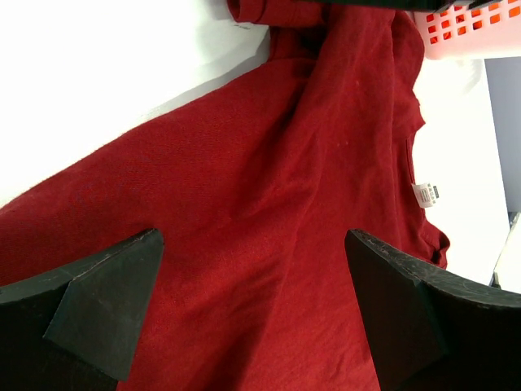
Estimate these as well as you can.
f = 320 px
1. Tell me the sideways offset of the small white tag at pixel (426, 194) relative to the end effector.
Right: 0.161 meters
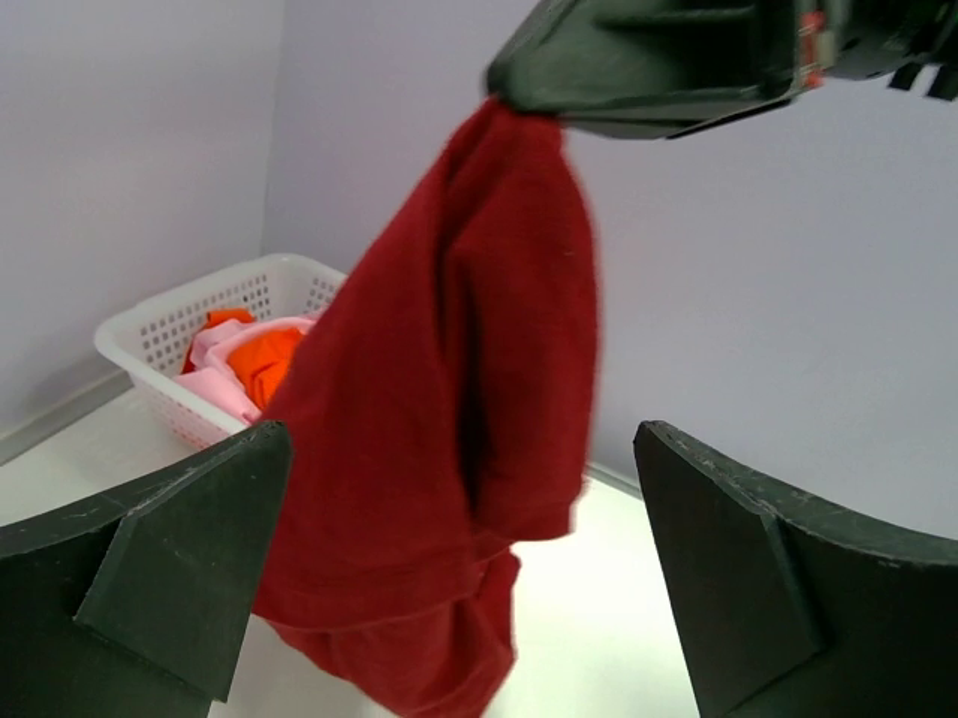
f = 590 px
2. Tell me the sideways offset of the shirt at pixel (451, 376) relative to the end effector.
Left: 0.003 meters
